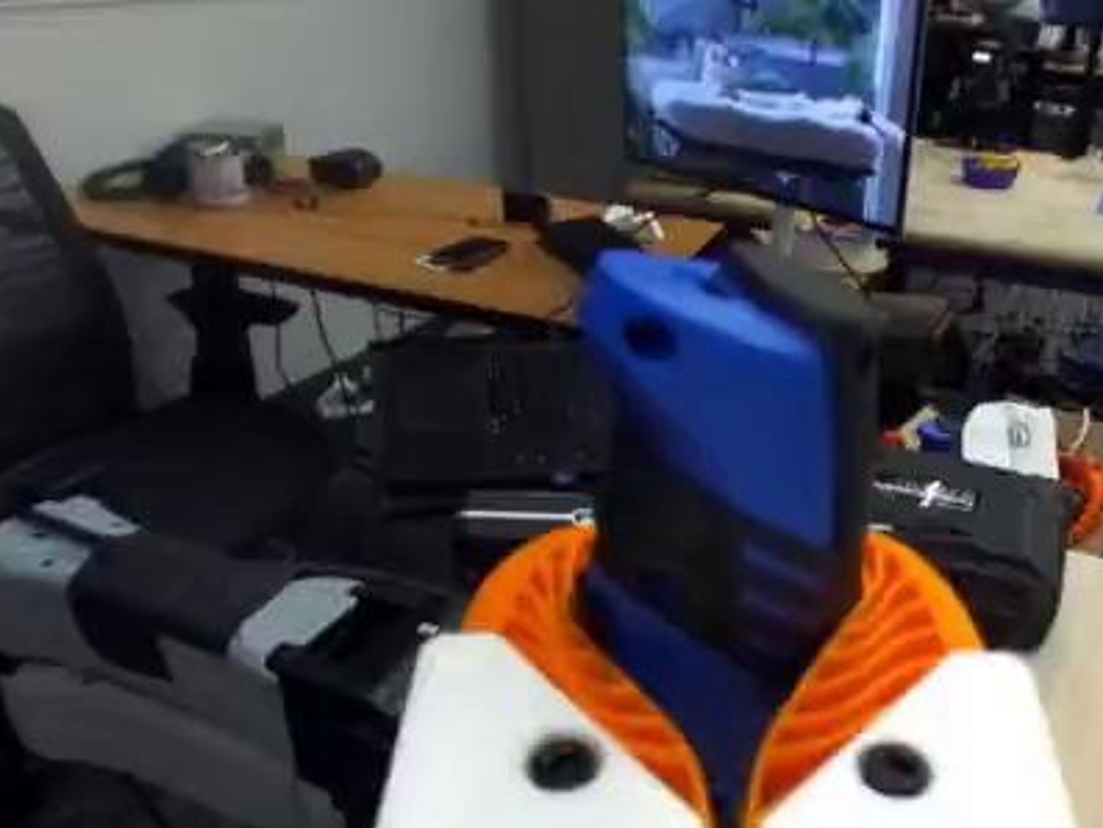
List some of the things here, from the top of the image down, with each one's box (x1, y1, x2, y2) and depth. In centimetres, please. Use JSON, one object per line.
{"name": "computer monitor", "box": [625, 0, 928, 231], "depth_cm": 143.5}
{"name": "blue bowl", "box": [961, 156, 1020, 189], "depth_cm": 242.0}
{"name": "black smartphone", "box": [417, 236, 508, 272], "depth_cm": 169.3}

